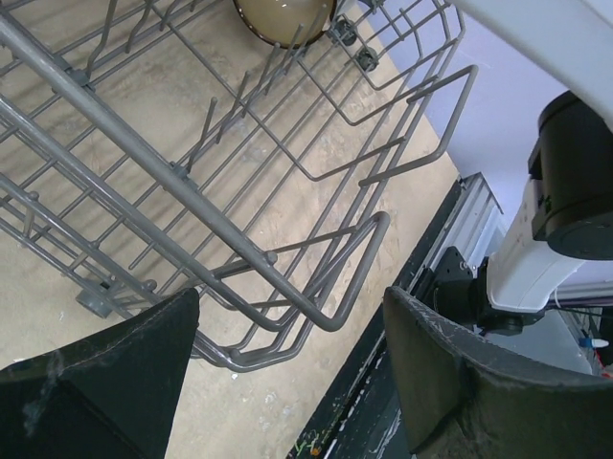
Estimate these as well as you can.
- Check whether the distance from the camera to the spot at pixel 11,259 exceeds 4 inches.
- Yes
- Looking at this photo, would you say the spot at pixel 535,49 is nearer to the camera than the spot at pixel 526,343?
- Yes
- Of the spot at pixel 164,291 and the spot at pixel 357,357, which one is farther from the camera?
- Given the spot at pixel 357,357 and the spot at pixel 164,291, the farther one from the lens is the spot at pixel 357,357.
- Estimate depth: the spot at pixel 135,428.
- The estimated depth of the spot at pixel 135,428 from the camera is 3.6 inches.
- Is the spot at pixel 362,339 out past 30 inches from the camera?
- No
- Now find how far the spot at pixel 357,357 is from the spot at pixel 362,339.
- The distance of the spot at pixel 362,339 from the spot at pixel 357,357 is about 0.8 inches.
